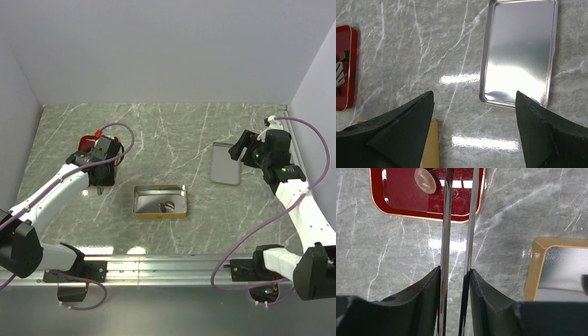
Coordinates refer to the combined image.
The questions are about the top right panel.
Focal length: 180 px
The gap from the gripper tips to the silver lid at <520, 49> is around eight inches.
